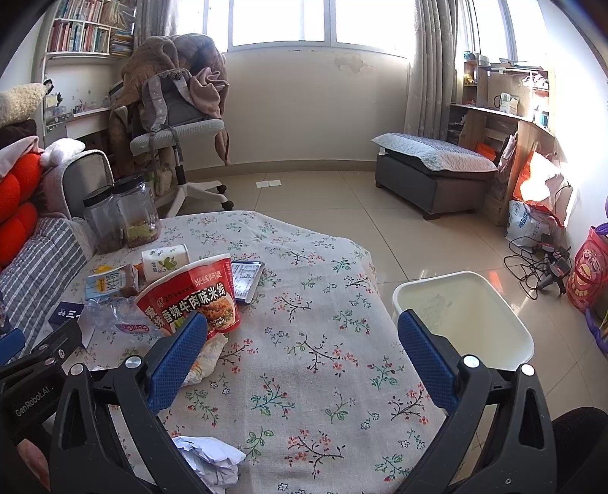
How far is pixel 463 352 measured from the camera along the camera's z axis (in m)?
0.394

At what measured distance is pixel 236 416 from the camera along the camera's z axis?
19.5 cm

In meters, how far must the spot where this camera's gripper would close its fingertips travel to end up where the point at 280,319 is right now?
0.189

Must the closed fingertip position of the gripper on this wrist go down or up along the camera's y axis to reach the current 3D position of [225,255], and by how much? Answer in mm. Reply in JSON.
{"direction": "up", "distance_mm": 29}

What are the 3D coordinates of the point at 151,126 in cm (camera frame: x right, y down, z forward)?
(-71.1, -56.9, 81.3)

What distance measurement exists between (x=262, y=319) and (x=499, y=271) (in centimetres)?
102.0

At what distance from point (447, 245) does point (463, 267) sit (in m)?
0.161

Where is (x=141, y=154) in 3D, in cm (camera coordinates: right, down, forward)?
(-97.1, -56.0, 106.9)

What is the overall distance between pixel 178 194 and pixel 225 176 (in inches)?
28.69

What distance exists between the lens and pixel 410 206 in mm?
1271

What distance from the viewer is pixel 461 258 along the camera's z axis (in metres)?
0.846

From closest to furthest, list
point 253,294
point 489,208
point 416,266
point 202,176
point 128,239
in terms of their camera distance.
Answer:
point 253,294, point 128,239, point 416,266, point 489,208, point 202,176

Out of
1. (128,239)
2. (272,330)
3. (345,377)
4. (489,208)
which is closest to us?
(345,377)

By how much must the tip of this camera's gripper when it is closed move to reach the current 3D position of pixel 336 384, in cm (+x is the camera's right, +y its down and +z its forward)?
(3.4, 11.3, 9.5)

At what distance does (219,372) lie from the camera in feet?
0.790

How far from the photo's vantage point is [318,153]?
1.819 metres

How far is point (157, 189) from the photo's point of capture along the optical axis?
1.531 meters

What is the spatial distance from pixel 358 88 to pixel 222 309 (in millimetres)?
1908

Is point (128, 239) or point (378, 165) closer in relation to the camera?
point (128, 239)

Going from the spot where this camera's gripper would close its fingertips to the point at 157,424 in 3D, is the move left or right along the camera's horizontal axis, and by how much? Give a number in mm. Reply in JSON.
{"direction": "left", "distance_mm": 41}

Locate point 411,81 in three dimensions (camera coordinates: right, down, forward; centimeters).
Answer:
(78.6, -122.3, 126.3)

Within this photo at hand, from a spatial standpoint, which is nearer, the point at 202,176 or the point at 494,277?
the point at 494,277

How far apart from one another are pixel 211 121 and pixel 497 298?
1256mm

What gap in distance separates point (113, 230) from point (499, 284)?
4.312 ft

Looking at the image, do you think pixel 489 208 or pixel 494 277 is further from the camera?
pixel 489 208

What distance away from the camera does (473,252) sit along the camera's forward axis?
88.3 cm

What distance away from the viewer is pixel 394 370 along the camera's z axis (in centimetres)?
23.0
